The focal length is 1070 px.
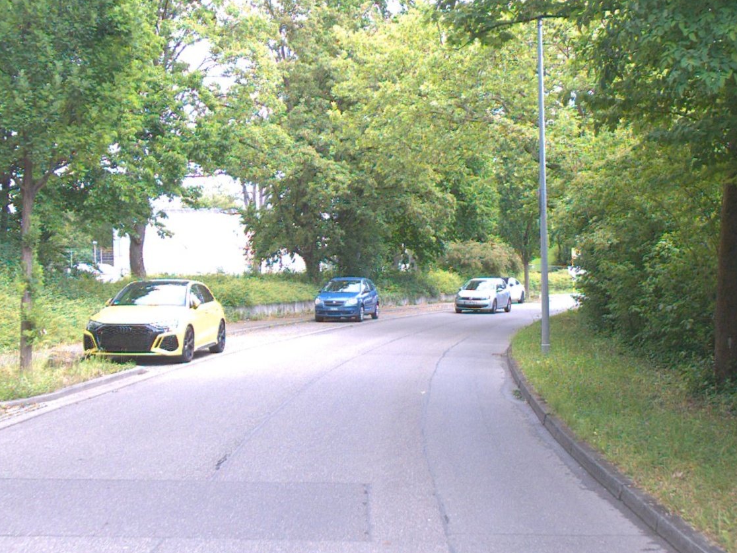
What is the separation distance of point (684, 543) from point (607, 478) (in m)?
2.16

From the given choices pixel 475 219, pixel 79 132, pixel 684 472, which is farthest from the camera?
pixel 475 219

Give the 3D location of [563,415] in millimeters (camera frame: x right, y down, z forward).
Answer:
(2097, 1425, 11480)

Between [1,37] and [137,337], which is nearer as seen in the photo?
[1,37]

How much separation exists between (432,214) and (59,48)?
30908 millimetres

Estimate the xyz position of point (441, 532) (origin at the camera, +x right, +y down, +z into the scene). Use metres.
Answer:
(0.45, 1.51, 6.61)

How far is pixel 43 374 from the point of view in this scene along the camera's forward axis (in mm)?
14679

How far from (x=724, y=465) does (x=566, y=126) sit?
16.3 metres

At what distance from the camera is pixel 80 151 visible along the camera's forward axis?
47.7 feet

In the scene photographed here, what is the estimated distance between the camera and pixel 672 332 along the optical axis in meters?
18.2

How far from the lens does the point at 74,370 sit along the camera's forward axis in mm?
15950

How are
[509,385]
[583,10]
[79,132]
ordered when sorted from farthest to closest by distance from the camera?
1. [509,385]
2. [79,132]
3. [583,10]

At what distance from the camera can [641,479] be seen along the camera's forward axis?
25.5 ft

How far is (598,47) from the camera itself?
9087 millimetres

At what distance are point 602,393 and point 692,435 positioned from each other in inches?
153

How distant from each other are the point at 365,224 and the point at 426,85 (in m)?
20.3

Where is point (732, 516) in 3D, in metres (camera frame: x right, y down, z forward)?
(2.16, 1.35, 6.35)

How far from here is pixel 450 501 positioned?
756 cm

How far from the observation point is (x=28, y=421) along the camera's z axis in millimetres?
11178

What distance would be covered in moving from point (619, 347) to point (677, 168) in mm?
8600

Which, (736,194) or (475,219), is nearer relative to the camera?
(736,194)

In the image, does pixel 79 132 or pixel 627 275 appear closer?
pixel 79 132

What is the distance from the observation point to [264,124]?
1670 inches
